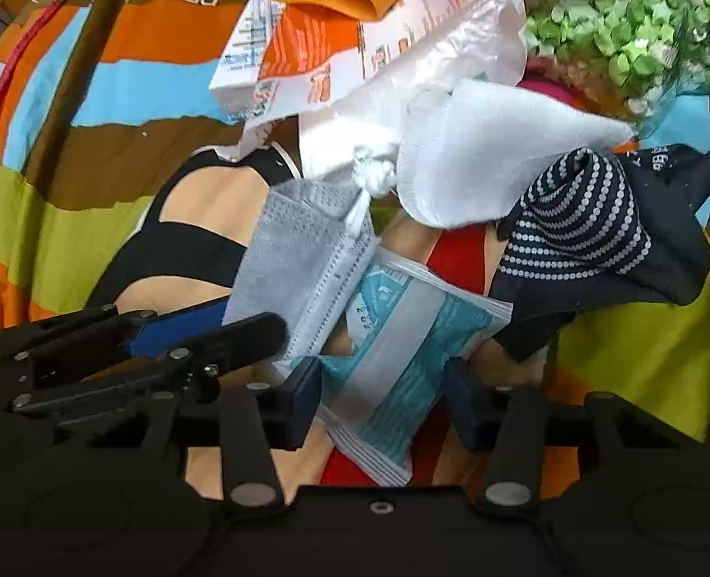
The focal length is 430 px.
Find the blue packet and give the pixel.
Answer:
(403, 345)

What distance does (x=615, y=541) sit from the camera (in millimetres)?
42

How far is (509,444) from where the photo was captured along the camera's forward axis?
0.072 meters

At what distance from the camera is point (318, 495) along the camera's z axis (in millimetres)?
62

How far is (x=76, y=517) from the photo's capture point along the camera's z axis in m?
0.047

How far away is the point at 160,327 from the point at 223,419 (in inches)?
3.22

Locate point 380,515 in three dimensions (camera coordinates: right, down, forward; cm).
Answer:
(0.3, 3.3, 5.6)

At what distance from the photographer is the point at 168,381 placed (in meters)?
0.110

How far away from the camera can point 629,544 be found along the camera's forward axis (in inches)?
1.62

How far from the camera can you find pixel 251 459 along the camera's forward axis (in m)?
0.070

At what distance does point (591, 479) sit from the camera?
2.19 inches

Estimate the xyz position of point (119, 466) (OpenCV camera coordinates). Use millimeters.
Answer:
(-40, 29, 61)

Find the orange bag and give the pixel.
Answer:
(317, 50)

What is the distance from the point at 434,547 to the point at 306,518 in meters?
0.019

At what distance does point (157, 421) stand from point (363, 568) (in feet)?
0.176

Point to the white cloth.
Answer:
[491,154]

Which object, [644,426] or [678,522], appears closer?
[678,522]

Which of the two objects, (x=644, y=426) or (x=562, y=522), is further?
(x=644, y=426)

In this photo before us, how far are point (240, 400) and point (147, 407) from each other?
21 mm
